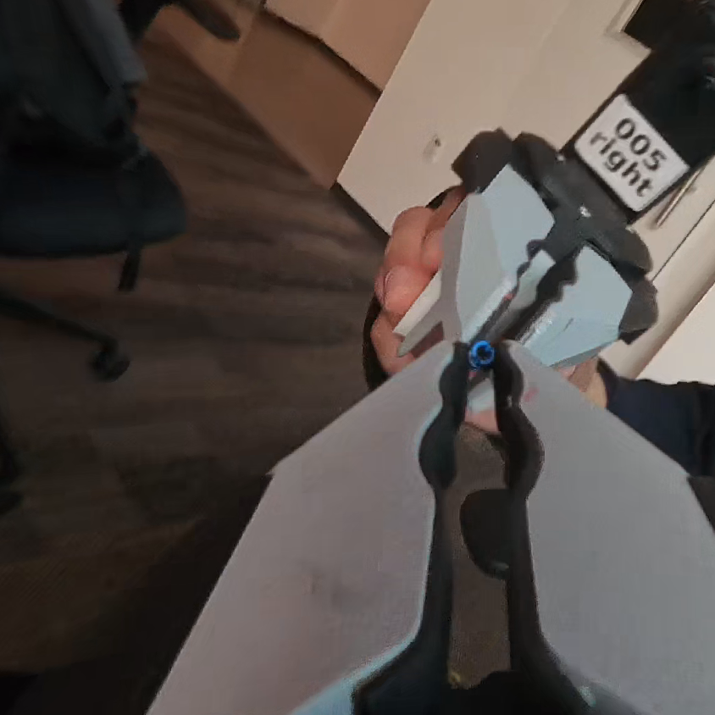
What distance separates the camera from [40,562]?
1037 mm

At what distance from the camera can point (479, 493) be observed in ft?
1.413

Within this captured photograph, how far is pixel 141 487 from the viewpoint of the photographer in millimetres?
1239

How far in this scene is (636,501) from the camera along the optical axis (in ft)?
0.274

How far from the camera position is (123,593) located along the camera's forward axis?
1.051 m

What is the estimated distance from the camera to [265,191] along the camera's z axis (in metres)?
2.861
